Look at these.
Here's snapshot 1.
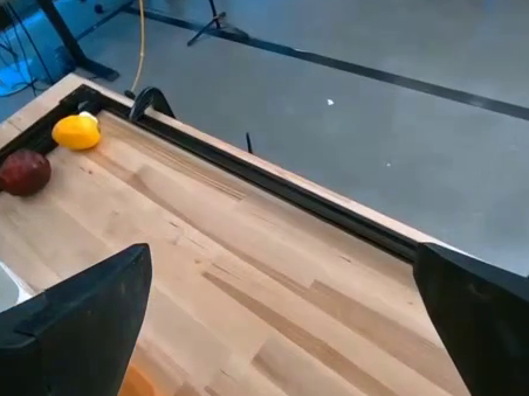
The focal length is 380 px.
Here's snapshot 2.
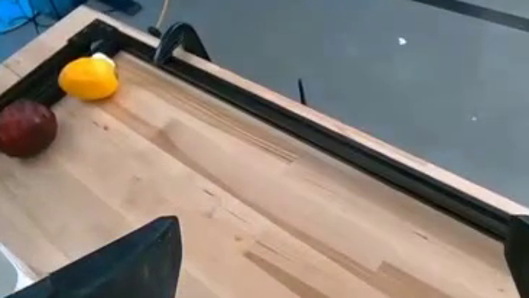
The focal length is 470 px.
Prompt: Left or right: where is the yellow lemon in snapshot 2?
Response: left

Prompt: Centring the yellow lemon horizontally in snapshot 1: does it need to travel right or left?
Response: right

